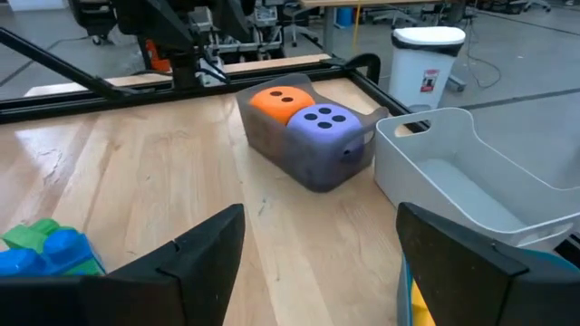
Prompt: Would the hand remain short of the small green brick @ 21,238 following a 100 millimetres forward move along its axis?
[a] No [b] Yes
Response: [b]

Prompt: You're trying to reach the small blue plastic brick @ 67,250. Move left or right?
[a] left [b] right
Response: [a]

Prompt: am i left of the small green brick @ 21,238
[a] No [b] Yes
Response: [a]

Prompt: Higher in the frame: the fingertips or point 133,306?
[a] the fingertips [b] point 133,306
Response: [a]

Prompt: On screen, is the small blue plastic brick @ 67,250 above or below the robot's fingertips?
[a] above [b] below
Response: [b]

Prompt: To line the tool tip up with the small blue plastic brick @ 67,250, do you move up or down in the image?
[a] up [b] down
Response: [b]

